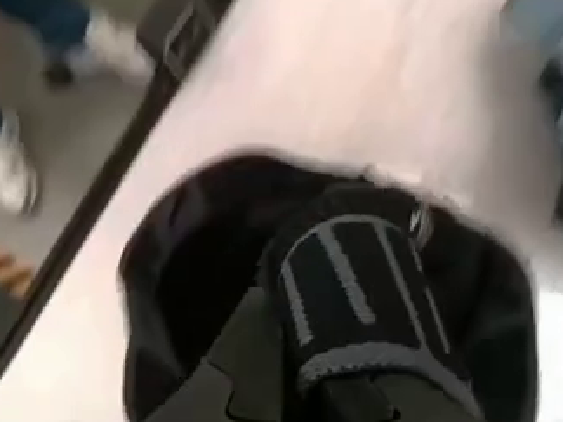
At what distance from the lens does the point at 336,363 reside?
0.07 metres

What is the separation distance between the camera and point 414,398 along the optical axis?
0.07 m

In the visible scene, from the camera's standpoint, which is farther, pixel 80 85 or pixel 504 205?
pixel 80 85

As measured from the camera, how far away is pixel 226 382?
67 mm

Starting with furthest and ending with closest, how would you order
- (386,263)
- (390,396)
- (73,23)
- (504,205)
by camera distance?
(73,23)
(504,205)
(386,263)
(390,396)

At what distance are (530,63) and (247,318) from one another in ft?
1.19

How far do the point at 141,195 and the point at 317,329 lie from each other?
1.115 ft

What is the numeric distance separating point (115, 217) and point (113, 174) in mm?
33

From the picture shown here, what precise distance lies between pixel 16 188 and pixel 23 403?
991 millimetres

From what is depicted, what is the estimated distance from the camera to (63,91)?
136.7 cm

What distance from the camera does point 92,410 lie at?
37.8 cm

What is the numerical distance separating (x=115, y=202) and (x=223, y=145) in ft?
0.29

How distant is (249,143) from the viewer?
40.1 centimetres

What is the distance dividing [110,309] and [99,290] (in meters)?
0.02

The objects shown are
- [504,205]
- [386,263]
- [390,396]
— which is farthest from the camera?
[504,205]

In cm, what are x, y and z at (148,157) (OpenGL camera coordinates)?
(-9.9, 4.0, -40.8)

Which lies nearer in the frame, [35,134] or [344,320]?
[344,320]

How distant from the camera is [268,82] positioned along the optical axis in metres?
0.41

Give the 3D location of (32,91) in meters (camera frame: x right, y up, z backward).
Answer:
(-0.637, 0.306, -1.379)

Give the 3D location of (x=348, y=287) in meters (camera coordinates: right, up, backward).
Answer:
(0.010, -0.012, -0.086)

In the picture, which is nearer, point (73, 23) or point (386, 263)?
point (386, 263)

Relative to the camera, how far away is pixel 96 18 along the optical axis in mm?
1262

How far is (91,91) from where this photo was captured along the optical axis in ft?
4.45
